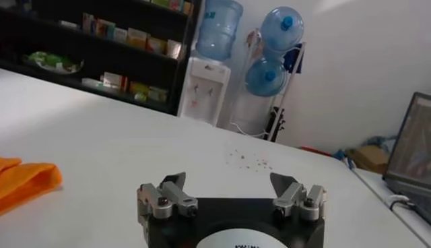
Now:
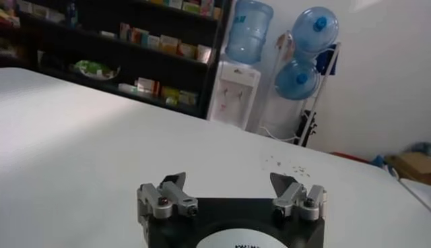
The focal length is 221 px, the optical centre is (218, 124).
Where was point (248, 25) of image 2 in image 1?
[218, 22]
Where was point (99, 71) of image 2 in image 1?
[59, 64]
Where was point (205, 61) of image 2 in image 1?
[175, 57]
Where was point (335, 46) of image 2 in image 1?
[300, 45]
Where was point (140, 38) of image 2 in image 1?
[105, 30]
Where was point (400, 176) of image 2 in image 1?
[358, 168]
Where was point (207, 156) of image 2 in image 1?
[170, 150]
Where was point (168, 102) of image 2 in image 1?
[136, 98]
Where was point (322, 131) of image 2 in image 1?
[289, 126]
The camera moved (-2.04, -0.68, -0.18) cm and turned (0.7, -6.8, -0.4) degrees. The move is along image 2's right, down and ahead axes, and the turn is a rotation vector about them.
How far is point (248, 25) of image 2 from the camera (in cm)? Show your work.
Match in image 1: (218, 22)
Lens distortion: small
Corrected for the turn = (218, 22) rotated by (-0.7, 6.8, 0.4) degrees = (245, 25)
Disparity in x = 245 − 248 = -3 px, too small to triangulate
Estimated depth ≈ 145.8 cm
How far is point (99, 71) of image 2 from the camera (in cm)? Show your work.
Match in image 1: (59, 64)
Lens distortion: small
Corrected for the turn = (59, 64) rotated by (-0.7, 6.8, 0.4) degrees = (97, 70)
Disparity in x = 97 − 99 = -2 px, too small to triangulate
Estimated depth ≈ 176.9 cm
